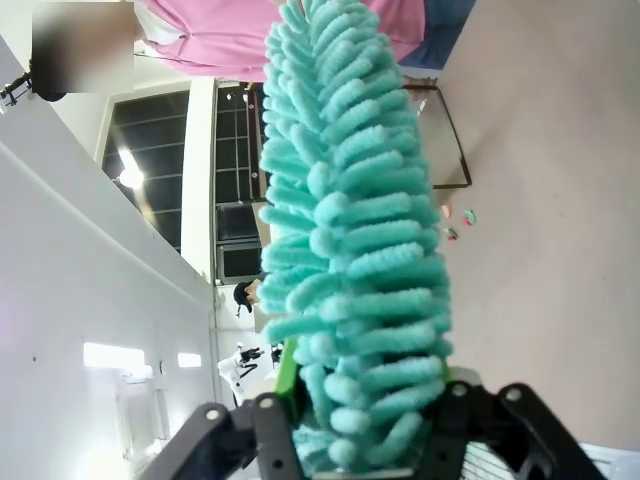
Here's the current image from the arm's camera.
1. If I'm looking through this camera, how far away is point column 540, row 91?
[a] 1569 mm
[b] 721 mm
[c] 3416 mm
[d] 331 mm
d
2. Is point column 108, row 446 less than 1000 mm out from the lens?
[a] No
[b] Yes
a
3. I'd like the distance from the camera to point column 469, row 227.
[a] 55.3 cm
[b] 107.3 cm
a
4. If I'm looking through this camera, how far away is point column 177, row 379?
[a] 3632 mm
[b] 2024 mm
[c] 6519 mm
a
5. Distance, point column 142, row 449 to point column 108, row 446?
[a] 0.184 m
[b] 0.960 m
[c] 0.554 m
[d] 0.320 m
c
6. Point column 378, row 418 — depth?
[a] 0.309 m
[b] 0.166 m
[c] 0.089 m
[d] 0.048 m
c
